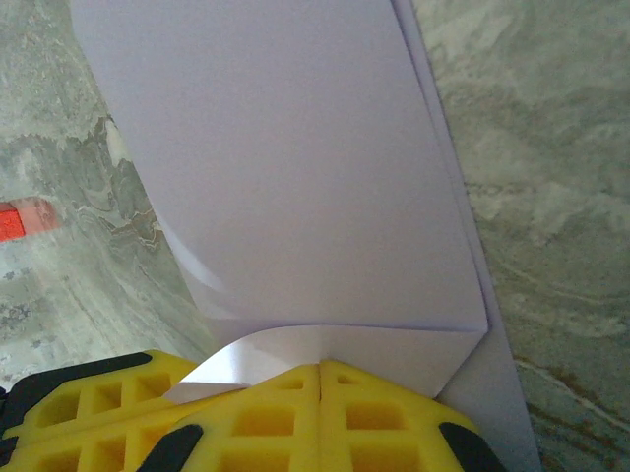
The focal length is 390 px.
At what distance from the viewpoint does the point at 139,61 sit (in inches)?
4.43

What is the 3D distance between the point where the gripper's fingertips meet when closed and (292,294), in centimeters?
2.2

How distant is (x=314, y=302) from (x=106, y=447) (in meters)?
0.066

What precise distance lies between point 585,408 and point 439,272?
0.027 metres

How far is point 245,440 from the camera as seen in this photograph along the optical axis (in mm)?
60

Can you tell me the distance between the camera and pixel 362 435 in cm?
6.0

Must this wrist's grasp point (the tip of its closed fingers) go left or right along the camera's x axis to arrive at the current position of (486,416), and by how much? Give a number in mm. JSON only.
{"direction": "right", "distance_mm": 28}

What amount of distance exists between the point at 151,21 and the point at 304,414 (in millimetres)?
105

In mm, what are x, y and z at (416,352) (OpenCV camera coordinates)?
(19, 22, 72)

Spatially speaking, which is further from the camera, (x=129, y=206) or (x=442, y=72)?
(x=129, y=206)

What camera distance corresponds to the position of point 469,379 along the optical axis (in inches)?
2.59

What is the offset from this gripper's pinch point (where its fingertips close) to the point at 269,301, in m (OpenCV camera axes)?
(-0.014, -0.018, 0.009)

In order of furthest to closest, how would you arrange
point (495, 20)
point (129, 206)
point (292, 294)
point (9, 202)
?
1. point (9, 202)
2. point (129, 206)
3. point (292, 294)
4. point (495, 20)

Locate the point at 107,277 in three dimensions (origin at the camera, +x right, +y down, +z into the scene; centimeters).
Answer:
(-11.8, 2.3, 21.7)

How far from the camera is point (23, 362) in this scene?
585 millimetres

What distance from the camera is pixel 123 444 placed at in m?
0.098

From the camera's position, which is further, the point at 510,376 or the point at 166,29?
the point at 166,29

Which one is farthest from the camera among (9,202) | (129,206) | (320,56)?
(9,202)

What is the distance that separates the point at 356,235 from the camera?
0.243 ft

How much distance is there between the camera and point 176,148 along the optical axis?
11.2cm

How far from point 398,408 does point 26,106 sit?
0.276 metres

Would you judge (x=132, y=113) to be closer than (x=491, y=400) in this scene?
No

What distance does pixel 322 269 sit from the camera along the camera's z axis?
3.31 inches

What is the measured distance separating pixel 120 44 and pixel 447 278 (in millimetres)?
119

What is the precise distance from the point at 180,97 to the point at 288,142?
1.68 inches

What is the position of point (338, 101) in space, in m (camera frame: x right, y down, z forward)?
(0.004, -0.024, 0.068)

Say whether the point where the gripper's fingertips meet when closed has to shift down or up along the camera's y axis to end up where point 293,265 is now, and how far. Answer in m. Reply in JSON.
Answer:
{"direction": "up", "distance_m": 0.028}
